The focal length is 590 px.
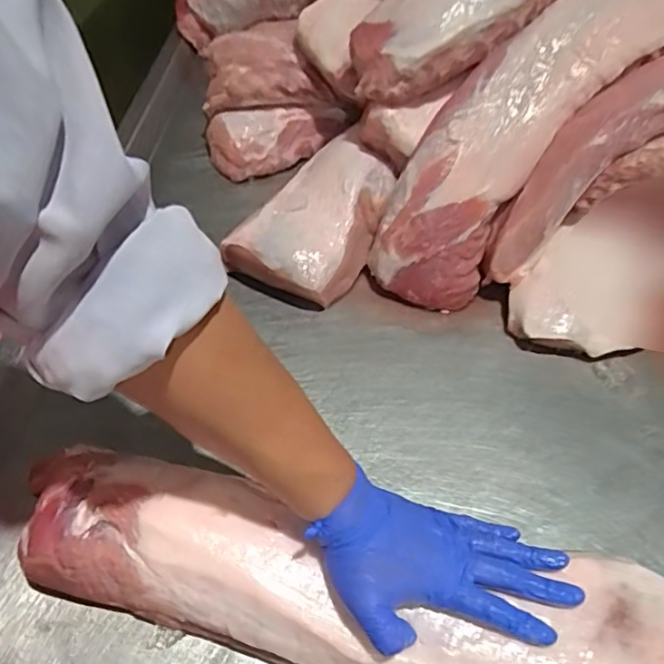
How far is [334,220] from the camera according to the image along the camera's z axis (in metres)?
0.664

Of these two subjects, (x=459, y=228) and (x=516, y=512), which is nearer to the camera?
(x=516, y=512)

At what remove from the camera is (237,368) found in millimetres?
331

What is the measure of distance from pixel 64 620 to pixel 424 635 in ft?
0.900

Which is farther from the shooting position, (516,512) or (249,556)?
(516,512)

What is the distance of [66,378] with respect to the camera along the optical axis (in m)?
0.294

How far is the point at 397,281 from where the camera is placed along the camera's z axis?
2.174 feet

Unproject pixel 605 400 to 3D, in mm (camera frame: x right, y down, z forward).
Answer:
(274, 73, 598)

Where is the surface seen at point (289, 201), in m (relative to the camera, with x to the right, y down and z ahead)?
(-0.048, -0.137, 0.675)

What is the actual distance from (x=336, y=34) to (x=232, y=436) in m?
0.581

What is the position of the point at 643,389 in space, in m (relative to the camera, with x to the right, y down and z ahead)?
(0.317, 0.063, 0.611)

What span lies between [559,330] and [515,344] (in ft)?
0.148

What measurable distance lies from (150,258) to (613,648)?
384 millimetres

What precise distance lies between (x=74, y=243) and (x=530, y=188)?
0.514 meters

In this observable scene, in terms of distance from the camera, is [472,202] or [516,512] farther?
[472,202]

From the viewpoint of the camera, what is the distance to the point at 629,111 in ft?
2.064

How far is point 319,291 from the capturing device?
2.098 feet

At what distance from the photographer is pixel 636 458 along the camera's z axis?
553 mm

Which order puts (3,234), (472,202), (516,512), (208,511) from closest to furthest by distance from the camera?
(3,234) < (208,511) < (516,512) < (472,202)

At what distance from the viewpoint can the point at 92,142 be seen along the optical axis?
0.883 ft

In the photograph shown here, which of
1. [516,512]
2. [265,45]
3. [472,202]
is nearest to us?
[516,512]

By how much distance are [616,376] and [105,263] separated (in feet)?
1.725

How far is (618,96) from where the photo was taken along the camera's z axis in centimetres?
64.7
